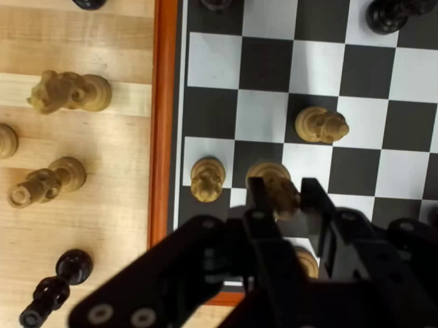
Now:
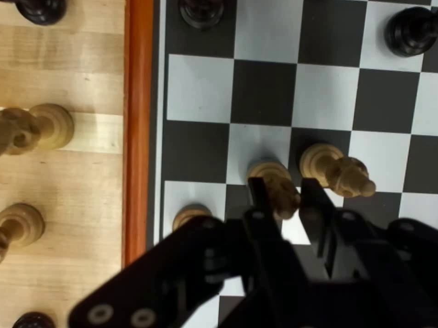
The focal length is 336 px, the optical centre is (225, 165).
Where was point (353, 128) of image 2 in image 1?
[340, 94]
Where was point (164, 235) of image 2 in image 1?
[184, 182]
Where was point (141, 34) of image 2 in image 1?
[168, 16]
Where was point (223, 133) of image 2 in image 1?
[232, 98]
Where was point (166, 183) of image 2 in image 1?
[186, 138]
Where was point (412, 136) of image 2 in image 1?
[389, 101]
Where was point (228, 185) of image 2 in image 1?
[236, 141]
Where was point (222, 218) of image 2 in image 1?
[231, 169]
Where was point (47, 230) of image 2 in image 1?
[88, 180]
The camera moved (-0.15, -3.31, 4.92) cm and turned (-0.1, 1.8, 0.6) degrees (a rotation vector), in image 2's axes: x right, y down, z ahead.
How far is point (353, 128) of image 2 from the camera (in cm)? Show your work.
Match in image 1: (340, 94)
Lens distortion: small
With the camera's turn undone = (340, 94) rotated by (0.1, -1.8, -0.6) degrees = (328, 93)
Shift in y = 93 - 128 = -35 px
Pixels from centre = 93 - 165 = -72 px
Depth = (focal length * move down - pixels from centre * move ahead) / shift = (336 * (-3.31) - (-72) * 4.92) / (-35) = (-1112.16 - (-354.24)) / (-35) = -757.92 / (-35) = 21.7 cm
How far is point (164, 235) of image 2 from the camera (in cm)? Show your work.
Match in image 1: (184, 182)
Lens distortion: small
With the camera's turn undone = (184, 182) rotated by (0.1, -1.8, -0.6) degrees = (173, 182)
Shift in y = 182 - 235 = -53 px
Pixels from centre = 182 - 165 = 17 px
Depth = (focal length * move down - pixels from centre * move ahead) / shift = (336 * (-3.31) - 17 * 4.92) / (-53) = (-1112.16 - 83.64) / (-53) = -1195.8 / (-53) = 22.6 cm
